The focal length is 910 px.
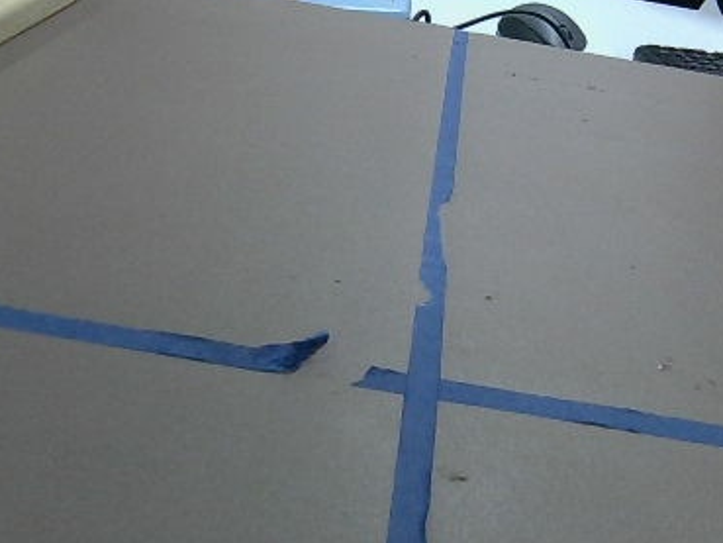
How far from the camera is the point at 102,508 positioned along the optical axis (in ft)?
0.737

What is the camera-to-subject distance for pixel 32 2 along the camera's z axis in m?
0.496

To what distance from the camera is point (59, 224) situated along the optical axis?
0.335 m

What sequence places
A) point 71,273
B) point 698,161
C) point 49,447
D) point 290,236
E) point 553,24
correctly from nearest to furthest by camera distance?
point 49,447 → point 71,273 → point 290,236 → point 698,161 → point 553,24

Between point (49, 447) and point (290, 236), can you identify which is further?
point (290, 236)

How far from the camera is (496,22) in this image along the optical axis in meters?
1.044

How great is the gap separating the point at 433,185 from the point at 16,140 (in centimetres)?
17.7

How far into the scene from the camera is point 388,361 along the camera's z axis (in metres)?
0.289

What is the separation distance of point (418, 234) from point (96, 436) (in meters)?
0.162

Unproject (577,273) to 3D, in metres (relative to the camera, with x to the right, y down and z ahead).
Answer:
(0.085, 0.001, 0.354)

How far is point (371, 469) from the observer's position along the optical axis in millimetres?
246

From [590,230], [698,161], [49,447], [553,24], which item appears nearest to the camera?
[49,447]

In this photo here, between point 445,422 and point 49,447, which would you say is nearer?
point 49,447

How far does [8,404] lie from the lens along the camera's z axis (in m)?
0.252

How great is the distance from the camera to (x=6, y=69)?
450 millimetres

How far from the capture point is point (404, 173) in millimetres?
413

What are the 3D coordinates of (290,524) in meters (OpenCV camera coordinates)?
(-0.017, 0.063, 0.227)

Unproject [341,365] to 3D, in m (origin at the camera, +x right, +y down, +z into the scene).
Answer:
(-0.006, 0.029, 0.284)

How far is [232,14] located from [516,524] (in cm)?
42.8

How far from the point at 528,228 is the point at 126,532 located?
221 mm

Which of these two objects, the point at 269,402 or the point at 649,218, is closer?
the point at 269,402

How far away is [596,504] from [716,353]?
0.101 m

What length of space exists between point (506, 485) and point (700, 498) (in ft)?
0.186
